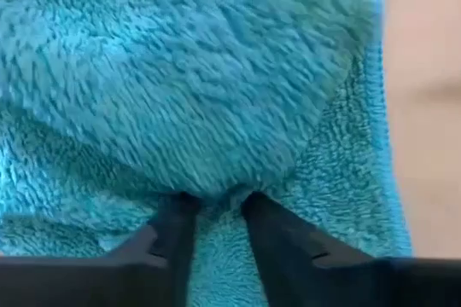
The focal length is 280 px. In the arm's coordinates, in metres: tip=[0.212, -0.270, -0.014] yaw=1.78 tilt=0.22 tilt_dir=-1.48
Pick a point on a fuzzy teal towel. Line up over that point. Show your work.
Fuzzy teal towel: at (181, 101)
Where the gripper would land: (226, 204)
Error right in the picture ≈ -0.016 m
Error up in the picture ≈ 0.040 m
Picture right, in the arm's axes = (cos(yaw), sin(yaw)) = (cos(1.78), sin(1.78)) = (-0.208, 0.978)
Picture up, in the arm's axes = (-sin(yaw), cos(yaw)) = (-0.978, -0.208)
Move = error right × picture right + error up × picture up = -0.016 × (-0.208, 0.978) + 0.040 × (-0.978, -0.208) = (-0.036, -0.024) m
New position = tip + move = (0.212, -0.270) + (-0.036, -0.024) = (0.176, -0.294) m
Distance to move = √((-0.036)² + (-0.024)²) = 0.043 m
Lined up already (within 0.02 m)? 0.043 ≥ 0.02, so no
